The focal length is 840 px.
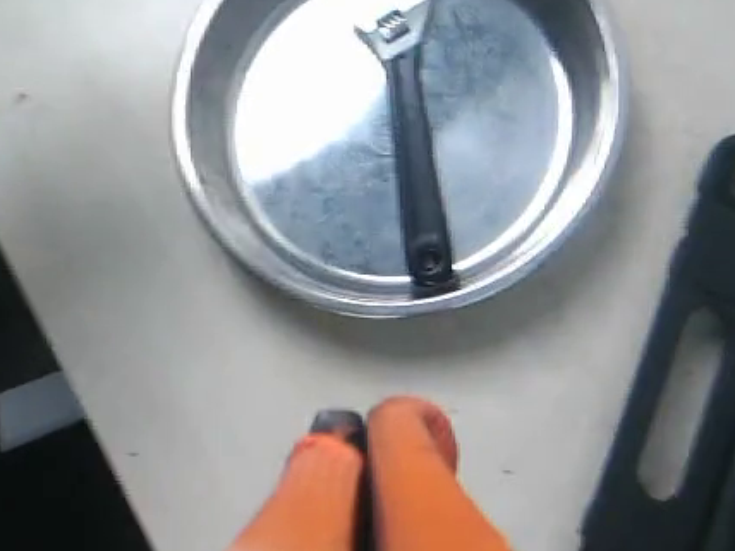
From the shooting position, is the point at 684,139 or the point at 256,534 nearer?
the point at 256,534

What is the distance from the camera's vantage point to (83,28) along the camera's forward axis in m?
0.515

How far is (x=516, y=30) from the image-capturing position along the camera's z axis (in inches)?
18.62

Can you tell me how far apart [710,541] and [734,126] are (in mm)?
217

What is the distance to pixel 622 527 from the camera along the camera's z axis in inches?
15.52

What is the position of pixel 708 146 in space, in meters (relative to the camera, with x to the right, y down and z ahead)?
(0.185, -0.070, 0.459)

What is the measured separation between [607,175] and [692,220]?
0.156ft

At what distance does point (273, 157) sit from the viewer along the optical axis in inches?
18.64

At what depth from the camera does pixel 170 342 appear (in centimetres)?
46.8

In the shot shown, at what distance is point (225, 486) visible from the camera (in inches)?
17.64

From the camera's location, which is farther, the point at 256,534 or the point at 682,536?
the point at 682,536

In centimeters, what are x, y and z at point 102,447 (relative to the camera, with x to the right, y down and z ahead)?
(-14.2, 9.2, 46.0)

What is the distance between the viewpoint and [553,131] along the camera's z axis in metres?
0.458

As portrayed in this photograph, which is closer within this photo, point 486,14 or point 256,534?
point 256,534

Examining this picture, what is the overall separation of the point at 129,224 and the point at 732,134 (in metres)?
0.329

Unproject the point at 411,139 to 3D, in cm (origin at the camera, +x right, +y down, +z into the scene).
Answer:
(2.4, -7.3, 45.4)

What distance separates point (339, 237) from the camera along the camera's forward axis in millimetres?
459

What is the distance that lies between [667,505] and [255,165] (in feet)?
0.896

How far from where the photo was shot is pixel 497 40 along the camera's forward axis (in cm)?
47.3

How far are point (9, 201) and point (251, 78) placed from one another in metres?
0.159

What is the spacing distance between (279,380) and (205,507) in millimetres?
75
